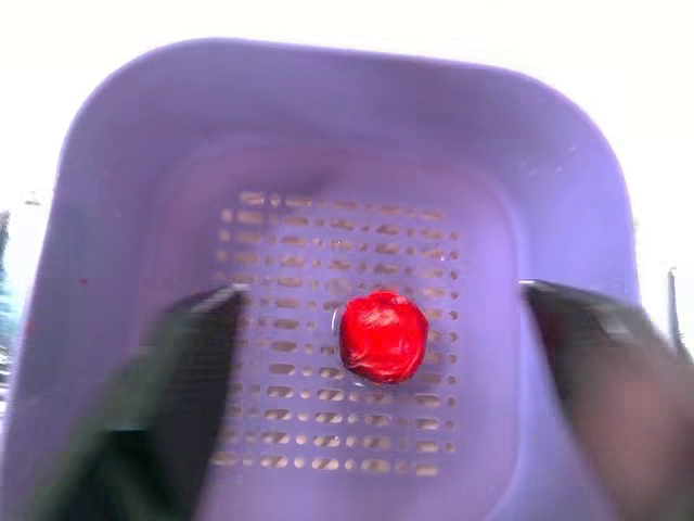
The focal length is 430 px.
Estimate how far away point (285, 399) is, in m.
0.150
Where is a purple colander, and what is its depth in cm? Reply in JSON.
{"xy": [324, 129], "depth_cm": 15.3}
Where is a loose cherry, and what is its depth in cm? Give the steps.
Pixel: (382, 338)
Edges: (383, 290), (383, 382)
Size in the image = 382 - 290 = 92 px
Physical size: about 3.1 cm
Depth = focal length * physical size / size in the image = 430 * 3.1 / 92 = 14.5 cm
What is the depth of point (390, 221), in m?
0.166
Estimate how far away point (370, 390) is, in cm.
15.3
